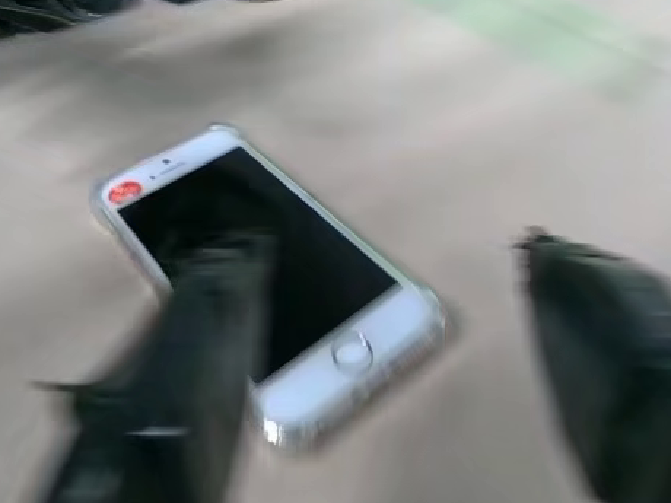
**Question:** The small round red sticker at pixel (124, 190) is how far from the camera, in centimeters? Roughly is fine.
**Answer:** 20 centimeters

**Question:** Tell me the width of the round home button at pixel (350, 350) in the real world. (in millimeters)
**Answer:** 10 millimeters

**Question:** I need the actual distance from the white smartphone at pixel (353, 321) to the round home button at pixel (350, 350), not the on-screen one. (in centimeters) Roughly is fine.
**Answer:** 1 centimeter

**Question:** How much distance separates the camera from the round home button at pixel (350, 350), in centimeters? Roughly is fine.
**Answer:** 15 centimeters

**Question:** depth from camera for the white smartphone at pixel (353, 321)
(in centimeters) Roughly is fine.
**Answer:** 16 centimeters

